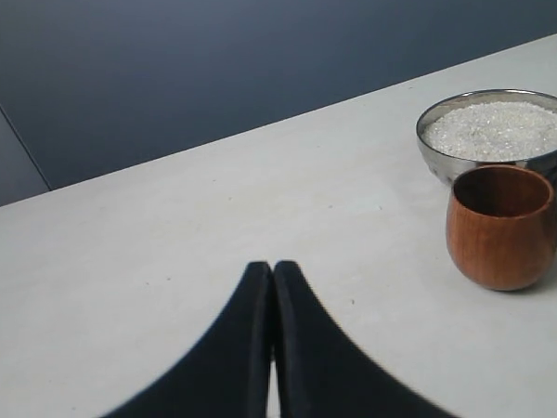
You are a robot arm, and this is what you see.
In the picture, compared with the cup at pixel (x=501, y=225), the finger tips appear lower.
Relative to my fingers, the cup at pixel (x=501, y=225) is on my right.
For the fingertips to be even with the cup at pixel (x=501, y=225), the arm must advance 0.174 m.
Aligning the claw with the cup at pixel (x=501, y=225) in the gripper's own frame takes 0.154 m right and 0.067 m down.
